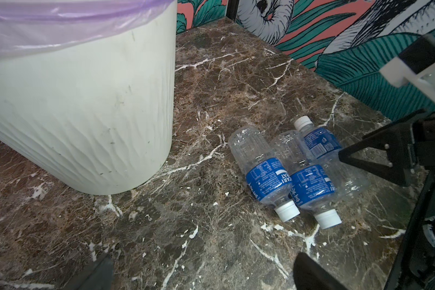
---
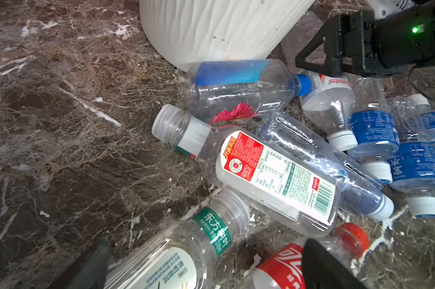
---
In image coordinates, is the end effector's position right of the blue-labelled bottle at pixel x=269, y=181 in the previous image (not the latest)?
no

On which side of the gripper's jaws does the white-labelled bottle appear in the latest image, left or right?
left

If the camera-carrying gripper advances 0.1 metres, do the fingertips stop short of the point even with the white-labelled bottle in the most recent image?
no

